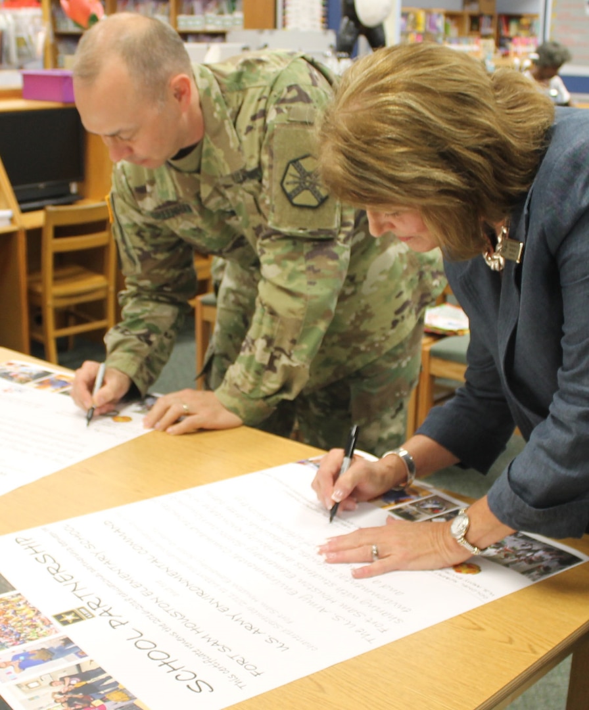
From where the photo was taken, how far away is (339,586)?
3.25ft

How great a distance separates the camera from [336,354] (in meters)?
1.79

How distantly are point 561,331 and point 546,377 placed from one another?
2.8 inches

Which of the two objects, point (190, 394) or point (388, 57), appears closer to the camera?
point (388, 57)

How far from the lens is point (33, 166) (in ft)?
14.1

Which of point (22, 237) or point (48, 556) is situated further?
point (22, 237)

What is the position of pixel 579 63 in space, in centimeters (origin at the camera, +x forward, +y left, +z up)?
(624, -213, 217)

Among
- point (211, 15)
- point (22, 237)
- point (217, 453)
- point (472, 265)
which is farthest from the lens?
point (211, 15)

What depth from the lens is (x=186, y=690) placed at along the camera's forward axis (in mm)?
789

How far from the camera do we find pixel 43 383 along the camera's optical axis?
1.71 meters

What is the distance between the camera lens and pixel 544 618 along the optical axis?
0.93m

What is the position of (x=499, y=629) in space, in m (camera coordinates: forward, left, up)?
(0.91, -0.22, -0.30)

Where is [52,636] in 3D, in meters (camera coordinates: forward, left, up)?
(0.88, 0.25, -0.29)

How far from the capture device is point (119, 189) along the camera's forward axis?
1662mm

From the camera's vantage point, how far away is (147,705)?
77cm

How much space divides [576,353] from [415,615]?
0.34 meters

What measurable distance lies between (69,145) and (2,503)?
357cm

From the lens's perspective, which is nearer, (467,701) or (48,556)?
(467,701)

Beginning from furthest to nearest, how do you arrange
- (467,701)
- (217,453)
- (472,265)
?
(217,453) > (472,265) > (467,701)

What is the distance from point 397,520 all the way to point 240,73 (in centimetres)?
87

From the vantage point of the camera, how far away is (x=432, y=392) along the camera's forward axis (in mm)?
3248

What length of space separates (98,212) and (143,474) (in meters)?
2.92

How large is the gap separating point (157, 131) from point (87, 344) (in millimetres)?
3523
